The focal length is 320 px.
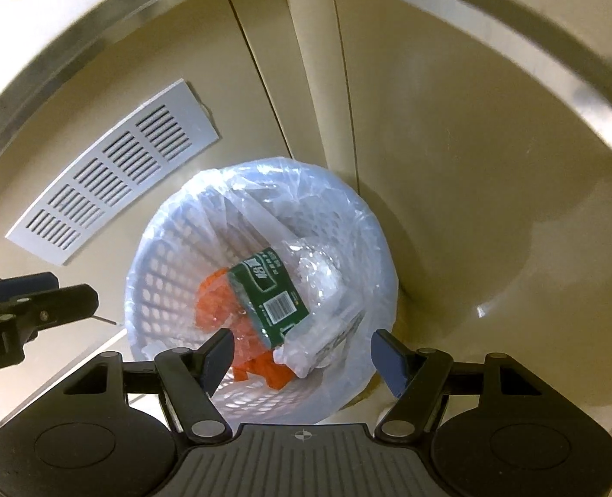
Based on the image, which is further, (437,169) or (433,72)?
(437,169)

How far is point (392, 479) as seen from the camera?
4.3 centimetres

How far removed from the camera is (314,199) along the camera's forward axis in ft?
0.967

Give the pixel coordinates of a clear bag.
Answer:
[338,201]

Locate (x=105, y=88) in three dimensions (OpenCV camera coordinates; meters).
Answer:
(-0.149, -0.122, 0.189)

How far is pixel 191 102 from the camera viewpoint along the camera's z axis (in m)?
0.247

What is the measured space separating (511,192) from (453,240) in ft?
0.297

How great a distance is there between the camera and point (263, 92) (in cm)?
28.1

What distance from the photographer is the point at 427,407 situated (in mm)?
63

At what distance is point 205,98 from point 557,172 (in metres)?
0.261

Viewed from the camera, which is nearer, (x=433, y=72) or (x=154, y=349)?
(x=433, y=72)

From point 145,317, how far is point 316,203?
0.641 feet

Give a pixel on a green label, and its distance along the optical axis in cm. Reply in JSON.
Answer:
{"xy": [269, 296], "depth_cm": 31.1}

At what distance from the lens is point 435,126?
0.544ft

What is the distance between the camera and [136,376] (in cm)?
7.8

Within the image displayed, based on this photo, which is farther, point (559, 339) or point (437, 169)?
point (437, 169)

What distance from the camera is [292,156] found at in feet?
1.234

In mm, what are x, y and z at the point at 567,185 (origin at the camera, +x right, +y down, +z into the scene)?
(105, -26, 98)

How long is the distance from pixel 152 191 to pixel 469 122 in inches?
11.22
